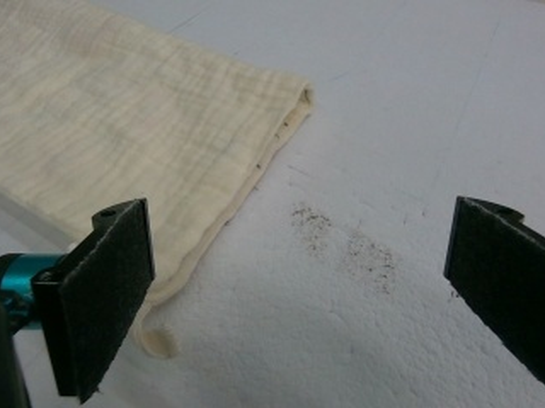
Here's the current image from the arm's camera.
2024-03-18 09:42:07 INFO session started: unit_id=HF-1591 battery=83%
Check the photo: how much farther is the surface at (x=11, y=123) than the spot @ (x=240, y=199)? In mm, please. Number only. 33
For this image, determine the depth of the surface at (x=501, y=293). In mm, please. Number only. 81
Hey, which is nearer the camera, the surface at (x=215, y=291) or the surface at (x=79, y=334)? surface at (x=79, y=334)
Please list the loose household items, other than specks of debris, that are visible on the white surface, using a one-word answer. Cloth
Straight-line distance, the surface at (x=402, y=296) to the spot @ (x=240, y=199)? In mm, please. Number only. 79
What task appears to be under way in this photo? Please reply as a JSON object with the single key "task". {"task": "wiping dark specks off a white surface with a cloth"}
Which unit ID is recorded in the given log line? HF-1591
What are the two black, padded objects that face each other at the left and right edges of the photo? The gripper's fingers
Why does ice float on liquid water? Ice floats because it is less dense than liquid water.
